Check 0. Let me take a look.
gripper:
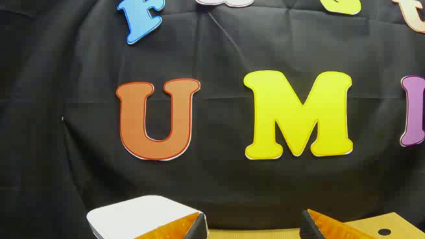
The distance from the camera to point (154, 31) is 71 centimeters.
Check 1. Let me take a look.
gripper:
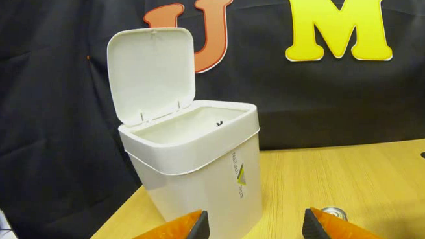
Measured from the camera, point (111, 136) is 80 centimeters away.
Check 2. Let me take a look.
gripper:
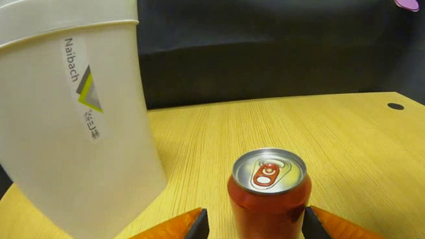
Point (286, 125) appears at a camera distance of 41 centimeters.
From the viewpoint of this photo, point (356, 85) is 52 centimeters away.
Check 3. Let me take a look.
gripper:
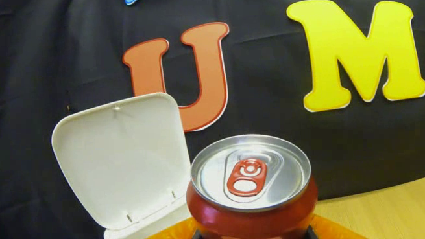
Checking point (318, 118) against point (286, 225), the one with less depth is point (286, 225).
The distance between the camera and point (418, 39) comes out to 28 centimeters.
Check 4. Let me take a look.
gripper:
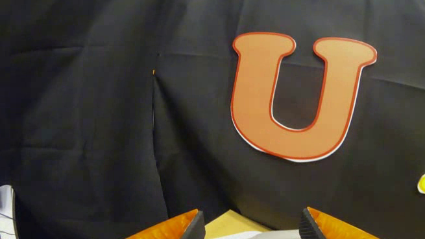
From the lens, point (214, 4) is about 50 centimeters away.
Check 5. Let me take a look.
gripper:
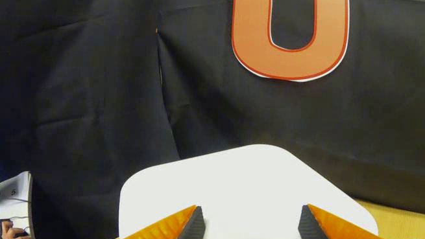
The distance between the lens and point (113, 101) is 63 centimeters.
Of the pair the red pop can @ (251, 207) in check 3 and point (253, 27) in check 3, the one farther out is point (253, 27) in check 3.
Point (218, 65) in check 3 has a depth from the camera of 47 centimeters.
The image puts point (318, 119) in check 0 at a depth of 55 centimeters.
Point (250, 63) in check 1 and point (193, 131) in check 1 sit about 29 centimeters from each other.
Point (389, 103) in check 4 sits 25 centimeters from the camera.
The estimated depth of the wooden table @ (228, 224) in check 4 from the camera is 65 centimeters.
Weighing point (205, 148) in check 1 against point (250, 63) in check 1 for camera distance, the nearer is point (205, 148) in check 1.
